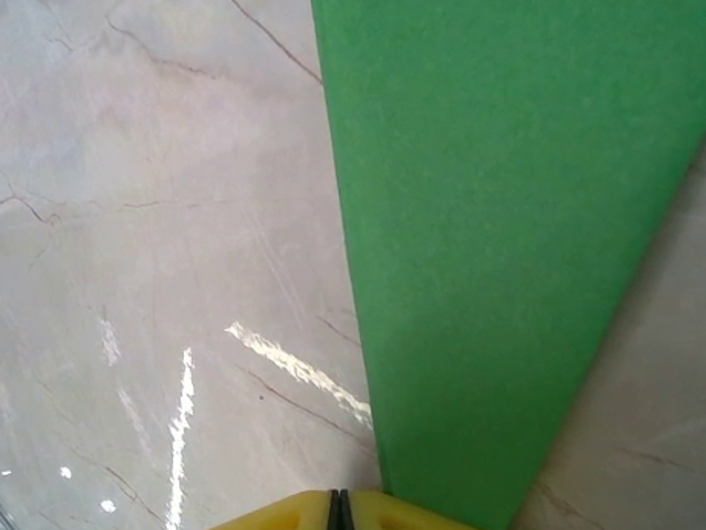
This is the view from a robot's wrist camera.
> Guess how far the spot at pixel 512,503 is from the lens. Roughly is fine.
73 mm
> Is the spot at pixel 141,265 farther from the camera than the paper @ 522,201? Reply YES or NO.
YES
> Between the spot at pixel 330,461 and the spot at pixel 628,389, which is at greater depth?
the spot at pixel 330,461
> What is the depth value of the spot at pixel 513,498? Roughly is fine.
73 mm
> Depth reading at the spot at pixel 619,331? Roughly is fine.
60 mm
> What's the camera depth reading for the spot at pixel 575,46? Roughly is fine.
54 mm
